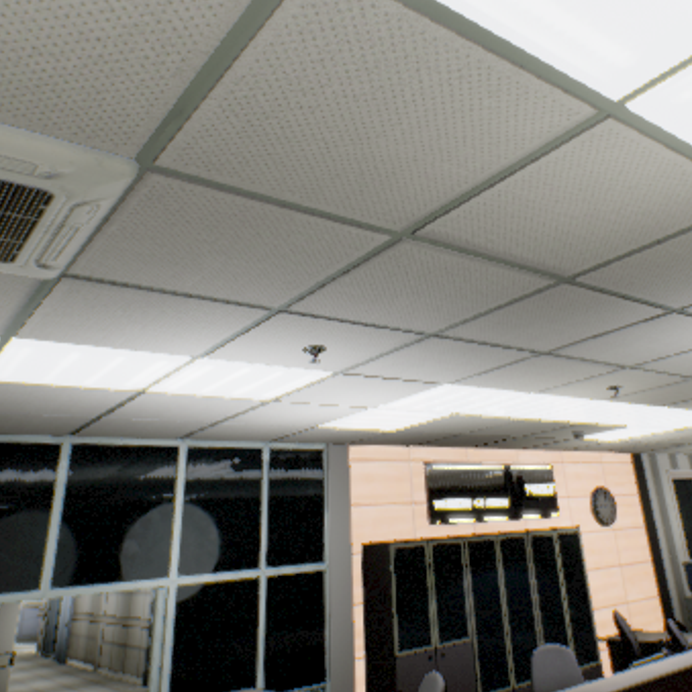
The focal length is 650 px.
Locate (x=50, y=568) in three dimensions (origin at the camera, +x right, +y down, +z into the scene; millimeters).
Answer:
(-2446, 1796, 6281)

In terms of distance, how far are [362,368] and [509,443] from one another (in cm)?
509

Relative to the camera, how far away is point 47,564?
628 centimetres

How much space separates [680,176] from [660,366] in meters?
3.22

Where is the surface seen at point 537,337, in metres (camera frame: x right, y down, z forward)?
(1.21, -0.06, 4.03)

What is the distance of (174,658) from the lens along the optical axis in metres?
6.69

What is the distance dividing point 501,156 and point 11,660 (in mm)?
11852

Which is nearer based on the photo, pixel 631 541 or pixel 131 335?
pixel 131 335

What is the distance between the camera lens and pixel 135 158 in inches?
78.1

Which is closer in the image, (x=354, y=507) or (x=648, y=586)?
(x=354, y=507)

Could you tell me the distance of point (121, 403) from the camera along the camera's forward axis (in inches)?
210

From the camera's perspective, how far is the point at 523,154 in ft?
6.41

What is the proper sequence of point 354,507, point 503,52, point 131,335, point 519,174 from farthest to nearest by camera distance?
point 354,507
point 131,335
point 519,174
point 503,52

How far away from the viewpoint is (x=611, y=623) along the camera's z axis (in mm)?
9939

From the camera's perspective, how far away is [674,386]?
579cm

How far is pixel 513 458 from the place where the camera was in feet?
31.7

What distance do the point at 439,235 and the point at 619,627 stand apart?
25.6ft

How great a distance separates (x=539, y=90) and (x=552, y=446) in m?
8.59

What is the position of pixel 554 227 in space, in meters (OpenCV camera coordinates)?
(0.83, -0.47, 2.49)

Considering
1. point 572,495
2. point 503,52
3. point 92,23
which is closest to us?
point 92,23

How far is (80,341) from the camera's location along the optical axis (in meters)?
3.73

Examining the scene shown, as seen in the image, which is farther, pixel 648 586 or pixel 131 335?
pixel 648 586

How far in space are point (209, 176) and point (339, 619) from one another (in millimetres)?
6481
